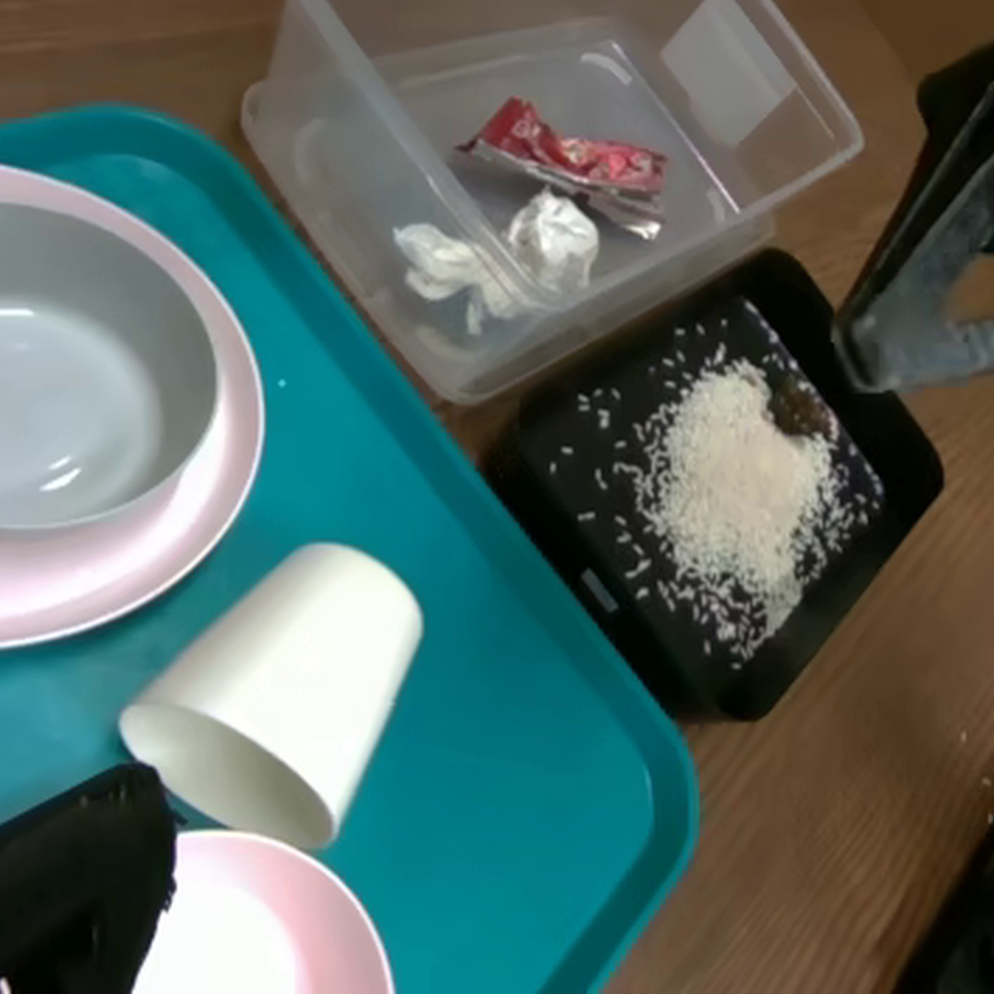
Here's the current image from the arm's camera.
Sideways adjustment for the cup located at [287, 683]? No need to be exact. 10 cm left, more or less.
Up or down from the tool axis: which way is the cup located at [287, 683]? Move the gripper down.
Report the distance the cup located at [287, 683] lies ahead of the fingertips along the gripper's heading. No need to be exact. 15 cm along the approach axis.
